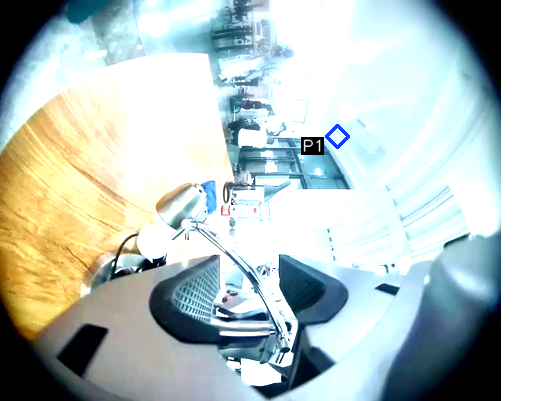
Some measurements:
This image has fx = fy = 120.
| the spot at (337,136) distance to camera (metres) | 4.5 |
